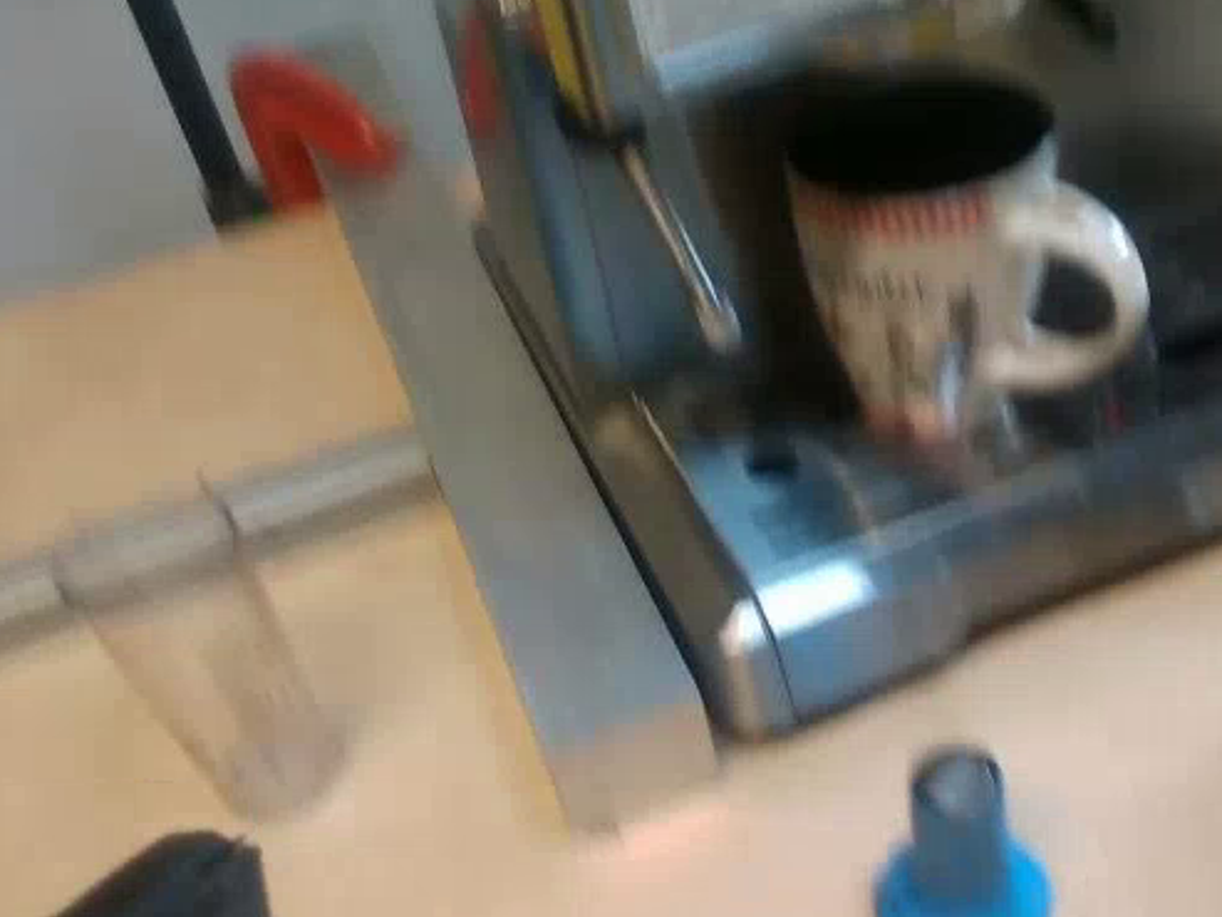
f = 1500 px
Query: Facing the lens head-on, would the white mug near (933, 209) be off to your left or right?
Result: left
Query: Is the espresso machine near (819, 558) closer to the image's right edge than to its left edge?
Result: yes
